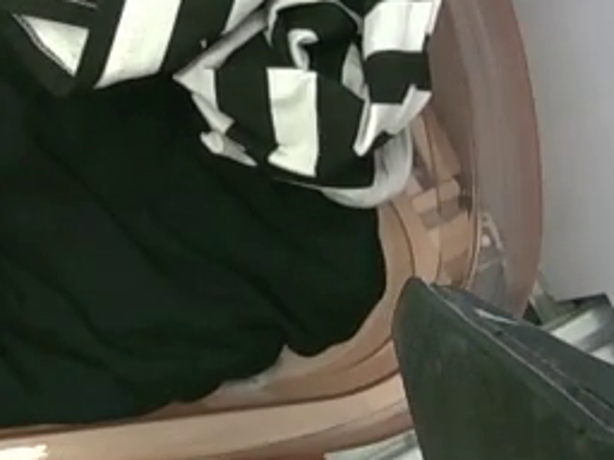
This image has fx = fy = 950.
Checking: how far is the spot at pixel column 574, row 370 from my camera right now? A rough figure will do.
Around 4 inches.
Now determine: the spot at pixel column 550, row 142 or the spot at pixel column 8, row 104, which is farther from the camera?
The spot at pixel column 550, row 142.
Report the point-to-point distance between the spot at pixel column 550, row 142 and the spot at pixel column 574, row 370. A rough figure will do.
Around 15 inches.
